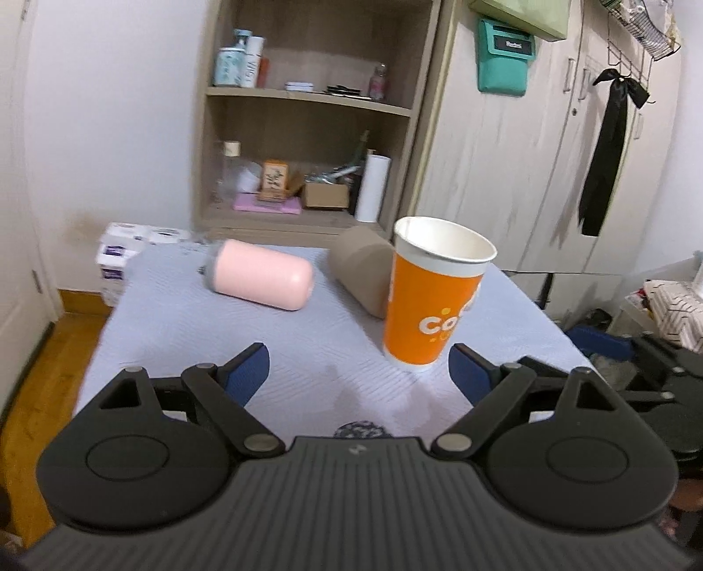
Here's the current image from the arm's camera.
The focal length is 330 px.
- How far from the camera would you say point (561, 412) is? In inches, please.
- 2.5in, roughly.
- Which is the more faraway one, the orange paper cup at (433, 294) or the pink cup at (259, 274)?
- Probably the pink cup.
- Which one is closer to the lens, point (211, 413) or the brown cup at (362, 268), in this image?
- Point (211, 413).
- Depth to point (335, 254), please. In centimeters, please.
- That's 40.1cm.
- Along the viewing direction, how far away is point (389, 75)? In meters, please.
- Around 0.828m.
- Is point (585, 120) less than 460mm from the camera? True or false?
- false
